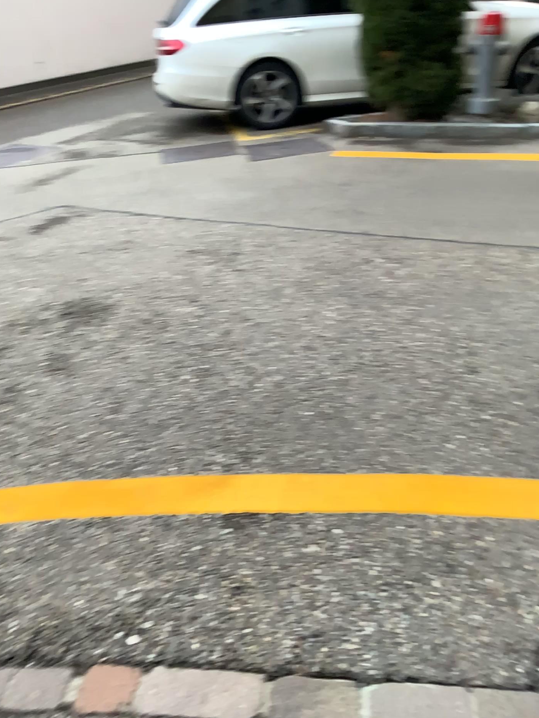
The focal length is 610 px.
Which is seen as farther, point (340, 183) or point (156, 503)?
point (340, 183)

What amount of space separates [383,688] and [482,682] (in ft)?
0.68

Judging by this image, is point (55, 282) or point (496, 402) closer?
point (496, 402)

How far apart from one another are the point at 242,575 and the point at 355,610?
305 mm

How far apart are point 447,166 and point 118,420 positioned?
339cm

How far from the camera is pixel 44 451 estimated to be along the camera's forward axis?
2.11 metres

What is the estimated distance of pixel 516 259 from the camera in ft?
9.85

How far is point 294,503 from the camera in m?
1.79

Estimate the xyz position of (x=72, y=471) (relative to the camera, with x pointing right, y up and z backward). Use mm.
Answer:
(-644, -370, -1998)

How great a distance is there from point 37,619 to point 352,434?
3.48ft

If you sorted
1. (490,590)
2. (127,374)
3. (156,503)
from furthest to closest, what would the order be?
(127,374)
(156,503)
(490,590)

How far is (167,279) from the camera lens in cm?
325

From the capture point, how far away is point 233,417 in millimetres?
2167

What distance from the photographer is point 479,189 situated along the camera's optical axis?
3.98 metres

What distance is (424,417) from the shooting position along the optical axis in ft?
6.75

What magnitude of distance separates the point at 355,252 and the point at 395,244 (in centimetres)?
23

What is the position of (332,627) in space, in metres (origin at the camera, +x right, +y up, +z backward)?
(0.15, -0.63, -1.44)

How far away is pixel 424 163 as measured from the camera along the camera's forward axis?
15.2 feet

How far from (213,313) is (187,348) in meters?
0.31

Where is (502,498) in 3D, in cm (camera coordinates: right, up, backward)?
(66, -39, -172)

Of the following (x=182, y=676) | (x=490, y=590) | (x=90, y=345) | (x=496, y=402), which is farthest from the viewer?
(x=90, y=345)

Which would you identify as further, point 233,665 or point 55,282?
point 55,282

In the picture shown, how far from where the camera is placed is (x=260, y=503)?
180cm
